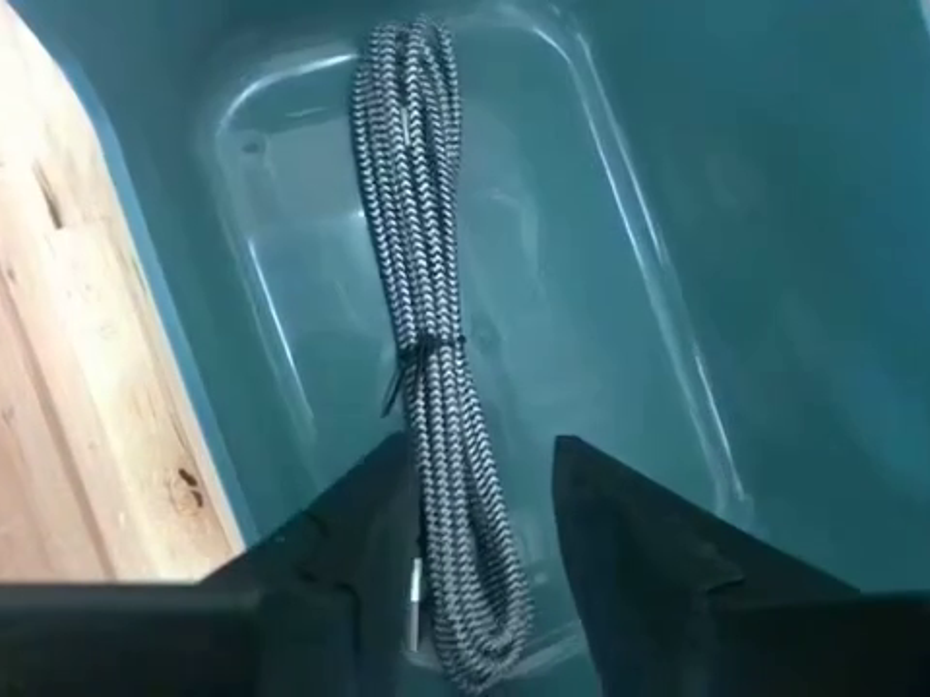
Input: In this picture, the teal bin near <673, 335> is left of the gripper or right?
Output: right
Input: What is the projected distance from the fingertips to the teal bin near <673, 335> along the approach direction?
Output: about 6.7 cm
